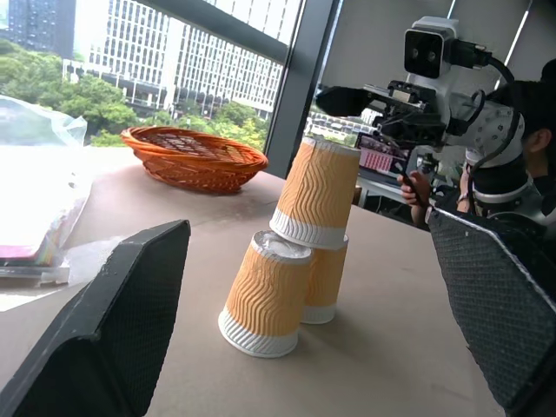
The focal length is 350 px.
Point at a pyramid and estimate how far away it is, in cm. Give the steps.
Location: (294, 248)
Edge pixels: (259, 357), (347, 146)
Apparent span = sqrt((347 - 259)^2 + (357 - 146)^2) = 229 px
Real span ≈ 18.1 cm
Distance from the camera = focal length * real span / apparent span = 350 * 18.1 / 229 = 27.7 cm
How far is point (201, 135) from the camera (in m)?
0.767
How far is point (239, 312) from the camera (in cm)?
27.3
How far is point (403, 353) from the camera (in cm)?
31.2
